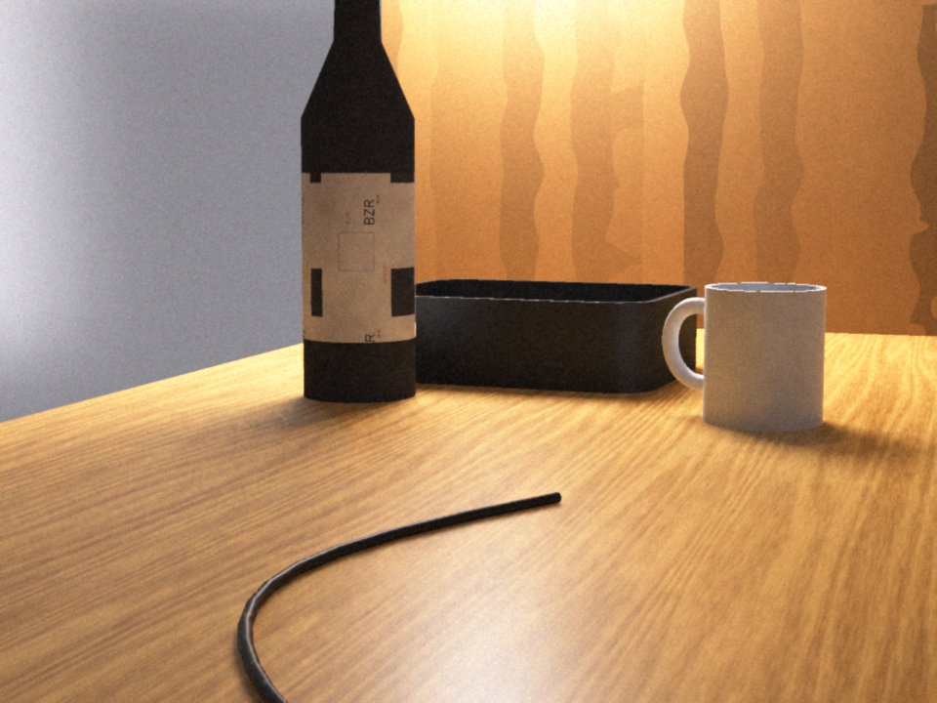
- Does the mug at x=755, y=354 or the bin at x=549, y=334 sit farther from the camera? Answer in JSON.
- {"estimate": "bin"}
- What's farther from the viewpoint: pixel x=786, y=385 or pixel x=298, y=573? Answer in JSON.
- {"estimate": "pixel x=786, y=385"}
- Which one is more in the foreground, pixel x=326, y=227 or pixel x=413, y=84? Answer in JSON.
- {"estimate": "pixel x=326, y=227"}
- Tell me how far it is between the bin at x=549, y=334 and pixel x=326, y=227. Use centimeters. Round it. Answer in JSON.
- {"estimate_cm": 18}
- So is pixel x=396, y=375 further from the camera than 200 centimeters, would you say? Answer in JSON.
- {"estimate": false}
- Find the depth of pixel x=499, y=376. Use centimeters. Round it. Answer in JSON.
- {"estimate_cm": 113}
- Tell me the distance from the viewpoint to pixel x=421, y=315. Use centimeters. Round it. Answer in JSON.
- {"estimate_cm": 114}
